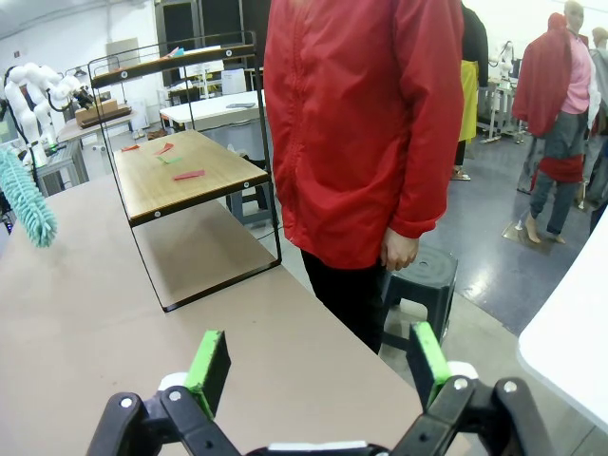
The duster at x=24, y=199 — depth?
55.3 cm
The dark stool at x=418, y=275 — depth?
121.1 cm
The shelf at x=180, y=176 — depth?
50.3 cm
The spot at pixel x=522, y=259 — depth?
187.6 cm
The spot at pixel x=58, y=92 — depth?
175.6 cm
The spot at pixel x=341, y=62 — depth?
47.7 cm
